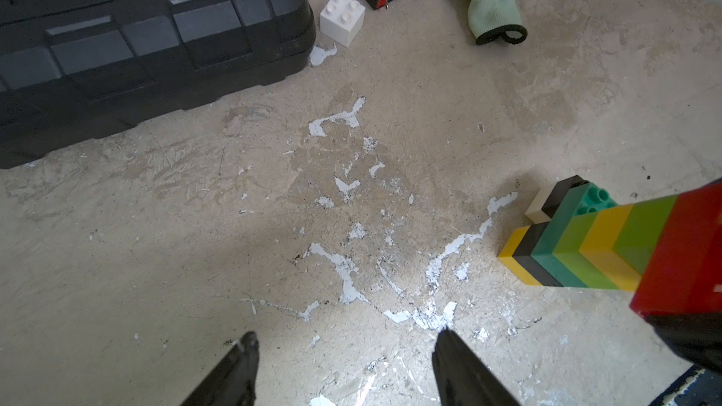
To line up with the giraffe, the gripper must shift right.
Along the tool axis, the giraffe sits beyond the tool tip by 64 millimetres.
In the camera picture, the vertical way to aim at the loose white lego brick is up.
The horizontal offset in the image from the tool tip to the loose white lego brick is 9 millimetres left.
